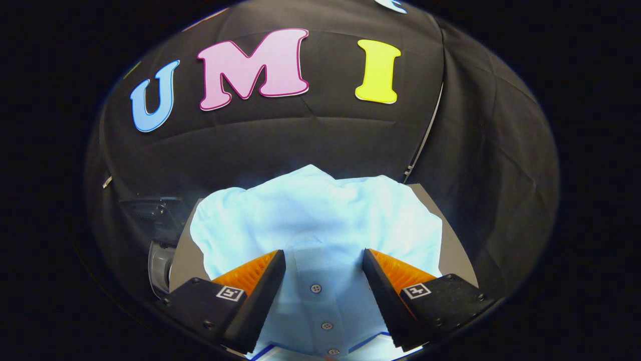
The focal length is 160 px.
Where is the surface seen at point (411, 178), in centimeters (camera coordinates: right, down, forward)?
(43.8, -5.1, 74.9)

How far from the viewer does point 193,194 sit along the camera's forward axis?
0.58 metres

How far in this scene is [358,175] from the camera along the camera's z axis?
0.68 m

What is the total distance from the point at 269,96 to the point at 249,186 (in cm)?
40.5

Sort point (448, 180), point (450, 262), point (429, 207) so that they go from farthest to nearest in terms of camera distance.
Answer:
1. point (448, 180)
2. point (429, 207)
3. point (450, 262)

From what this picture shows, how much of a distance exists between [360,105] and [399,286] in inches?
21.62

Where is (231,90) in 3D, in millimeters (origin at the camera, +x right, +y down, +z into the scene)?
(-283, -335, 349)

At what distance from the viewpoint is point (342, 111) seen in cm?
47.5

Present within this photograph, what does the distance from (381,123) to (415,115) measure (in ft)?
0.53

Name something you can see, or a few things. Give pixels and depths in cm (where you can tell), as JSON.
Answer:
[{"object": "thin light pole", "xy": [425, 135], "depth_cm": 58.7}, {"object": "black cloth wall", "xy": [310, 135], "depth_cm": 52.0}, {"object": "light blue buttoned shirt", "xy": [320, 215]}, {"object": "grey tabletop", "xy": [453, 245], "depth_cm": 15.7}]

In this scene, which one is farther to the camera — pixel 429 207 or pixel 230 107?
pixel 230 107

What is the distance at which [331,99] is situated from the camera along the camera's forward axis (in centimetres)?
44.1

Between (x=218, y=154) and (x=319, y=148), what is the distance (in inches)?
14.59

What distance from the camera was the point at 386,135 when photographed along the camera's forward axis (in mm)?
564

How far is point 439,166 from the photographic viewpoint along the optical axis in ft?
1.96

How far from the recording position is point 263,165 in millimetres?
564

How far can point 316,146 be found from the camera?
55.3cm

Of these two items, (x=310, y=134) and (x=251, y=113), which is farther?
(x=310, y=134)
